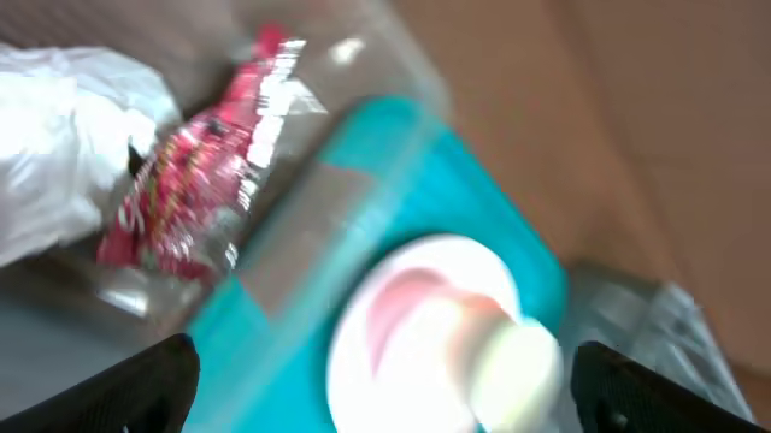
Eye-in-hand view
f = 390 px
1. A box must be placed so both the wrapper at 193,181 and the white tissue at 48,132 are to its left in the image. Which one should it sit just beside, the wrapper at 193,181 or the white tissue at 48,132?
the wrapper
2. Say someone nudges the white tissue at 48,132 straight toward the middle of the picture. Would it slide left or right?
right
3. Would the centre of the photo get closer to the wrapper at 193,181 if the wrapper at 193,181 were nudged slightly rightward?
yes
